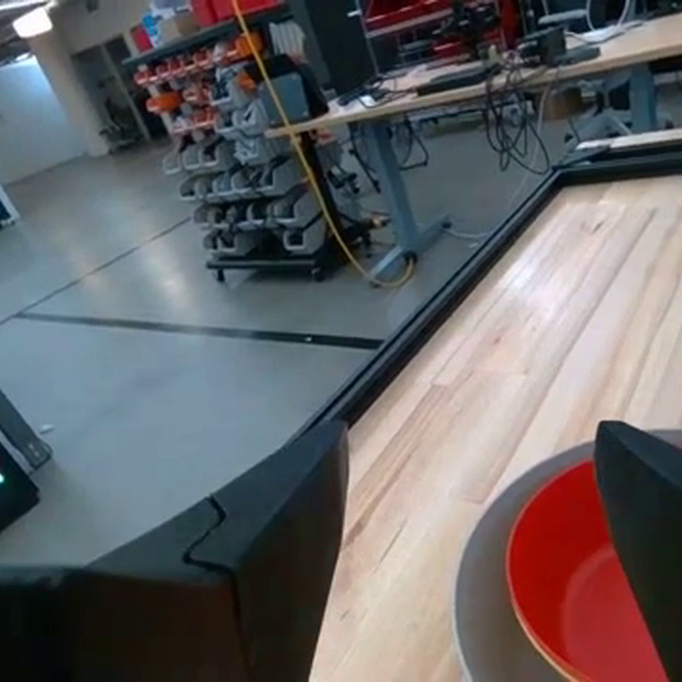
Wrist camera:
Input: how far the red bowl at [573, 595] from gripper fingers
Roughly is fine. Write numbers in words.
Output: seventeen centimetres
